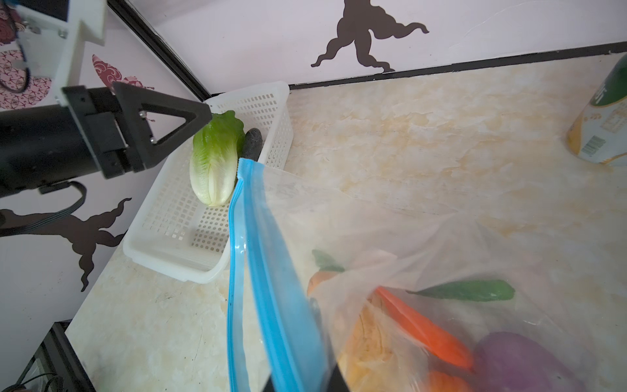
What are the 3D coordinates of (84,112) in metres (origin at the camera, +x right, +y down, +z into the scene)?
(-0.160, -0.050, 0.159)

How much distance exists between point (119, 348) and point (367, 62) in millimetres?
754

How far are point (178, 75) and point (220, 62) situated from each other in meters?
0.180

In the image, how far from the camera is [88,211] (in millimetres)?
592

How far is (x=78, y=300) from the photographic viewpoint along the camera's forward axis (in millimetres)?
594

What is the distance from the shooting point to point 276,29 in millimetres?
510

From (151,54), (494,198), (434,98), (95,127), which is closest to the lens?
(95,127)

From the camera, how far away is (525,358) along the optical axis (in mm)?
193

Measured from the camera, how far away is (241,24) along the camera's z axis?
0.532m

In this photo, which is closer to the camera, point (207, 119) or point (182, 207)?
point (207, 119)

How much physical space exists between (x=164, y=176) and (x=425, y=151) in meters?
0.496

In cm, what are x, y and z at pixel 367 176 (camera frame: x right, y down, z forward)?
(10.7, -1.5, 37.1)

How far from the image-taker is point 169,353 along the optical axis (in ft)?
1.239

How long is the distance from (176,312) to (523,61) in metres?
0.724

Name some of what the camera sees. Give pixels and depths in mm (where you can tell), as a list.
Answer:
- blue zipper (258, 236)
- bag (373, 217)
- purple onion (522, 360): 193 mm
- glossy carrot (421, 328): 225 mm

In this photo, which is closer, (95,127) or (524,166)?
(95,127)

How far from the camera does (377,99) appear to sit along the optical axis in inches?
17.27

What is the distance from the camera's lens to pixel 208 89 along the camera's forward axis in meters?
0.787
